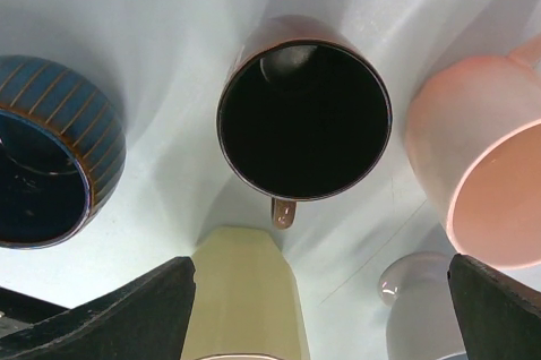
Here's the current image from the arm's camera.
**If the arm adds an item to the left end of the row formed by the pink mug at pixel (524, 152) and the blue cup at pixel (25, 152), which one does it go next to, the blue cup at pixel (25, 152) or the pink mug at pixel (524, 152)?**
The blue cup.

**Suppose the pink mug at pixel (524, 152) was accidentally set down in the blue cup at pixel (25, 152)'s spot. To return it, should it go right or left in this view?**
Right.

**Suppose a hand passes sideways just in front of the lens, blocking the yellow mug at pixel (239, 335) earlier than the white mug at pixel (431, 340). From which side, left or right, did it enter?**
Left.

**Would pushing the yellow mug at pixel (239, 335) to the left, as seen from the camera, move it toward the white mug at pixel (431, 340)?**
No.

